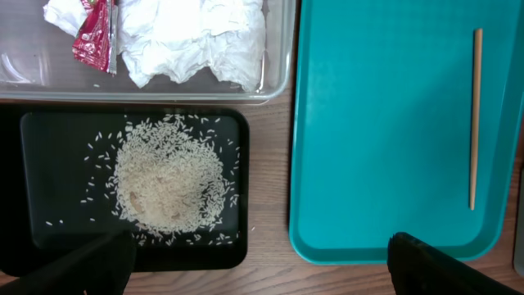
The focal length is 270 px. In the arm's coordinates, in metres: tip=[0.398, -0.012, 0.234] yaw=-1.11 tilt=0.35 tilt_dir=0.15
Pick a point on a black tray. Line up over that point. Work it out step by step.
Black tray: at (57, 127)
Going straight down, the gripper lands at: (240, 151)
Gap right in the picture ≈ -0.210 m
Gap up in the picture ≈ 0.028 m
Picture right, in the arm's axes = (cos(yaw), sin(yaw)) = (cos(-1.11), sin(-1.11)) = (0.445, -0.896)
Picture up, in the arm's axes = (-sin(yaw), cos(yaw)) = (0.896, 0.445)
Move = gap right × picture right + gap up × picture up = -0.210 × (0.445, -0.896) + 0.028 × (0.896, 0.445) = (-0.068, 0.201) m
Target = tip + move = (0.398, -0.012) + (-0.068, 0.201) = (0.330, 0.189) m
Length of the move = √((-0.068)² + 0.201²) = 0.212 m
Lined up already (within 0.02 m)? 0.212 ≥ 0.02, so no
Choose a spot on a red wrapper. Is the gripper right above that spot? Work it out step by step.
Red wrapper: at (95, 42)
Going straight down, the gripper lands at: (240, 151)
Gap right in the picture ≈ -0.140 m
Gap up in the picture ≈ 0.112 m
Picture right, in the arm's axes = (cos(yaw), sin(yaw)) = (cos(-1.11), sin(-1.11)) = (0.445, -0.896)
Picture up, in the arm's axes = (-sin(yaw), cos(yaw)) = (0.896, 0.445)
Move = gap right × picture right + gap up × picture up = -0.140 × (0.445, -0.896) + 0.112 × (0.896, 0.445) = (0.038, 0.175) m
Target = tip + move = (0.398, -0.012) + (0.038, 0.175) = (0.436, 0.163) m
Length of the move = √(0.038² + 0.175²) = 0.179 m
Lined up (within 0.02 m)? 0.179 ≥ 0.02, so no
